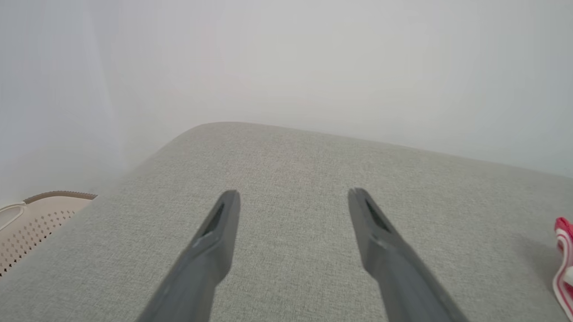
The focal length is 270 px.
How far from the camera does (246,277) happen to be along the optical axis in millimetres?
238

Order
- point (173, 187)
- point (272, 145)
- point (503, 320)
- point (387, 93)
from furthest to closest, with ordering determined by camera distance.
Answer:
point (387, 93) → point (272, 145) → point (173, 187) → point (503, 320)

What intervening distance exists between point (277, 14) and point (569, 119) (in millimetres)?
682

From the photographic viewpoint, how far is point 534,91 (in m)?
0.55

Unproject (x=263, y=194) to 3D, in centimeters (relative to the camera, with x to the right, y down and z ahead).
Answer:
(-2.7, 4.0, 33.3)

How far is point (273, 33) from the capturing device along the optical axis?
0.61m

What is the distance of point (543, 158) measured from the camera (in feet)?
2.03

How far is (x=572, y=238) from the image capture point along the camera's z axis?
225mm

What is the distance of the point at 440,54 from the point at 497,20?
115 millimetres

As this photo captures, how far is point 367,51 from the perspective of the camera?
588 millimetres

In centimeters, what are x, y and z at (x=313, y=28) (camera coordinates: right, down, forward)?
(5.8, -28.8, 58.8)

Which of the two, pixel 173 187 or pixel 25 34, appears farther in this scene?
pixel 25 34

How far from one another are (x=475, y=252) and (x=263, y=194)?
23.1cm

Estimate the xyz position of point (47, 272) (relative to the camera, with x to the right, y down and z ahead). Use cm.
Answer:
(-21.2, 10.0, 24.5)

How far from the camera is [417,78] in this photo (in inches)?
23.32

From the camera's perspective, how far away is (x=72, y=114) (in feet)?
2.37

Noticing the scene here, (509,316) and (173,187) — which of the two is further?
(173,187)

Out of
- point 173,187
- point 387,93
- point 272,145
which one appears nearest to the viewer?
point 173,187

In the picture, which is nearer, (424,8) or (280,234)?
(280,234)

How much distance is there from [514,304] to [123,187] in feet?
1.42

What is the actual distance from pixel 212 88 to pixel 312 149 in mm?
403

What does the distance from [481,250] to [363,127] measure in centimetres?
44.8

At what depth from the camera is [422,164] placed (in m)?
0.41
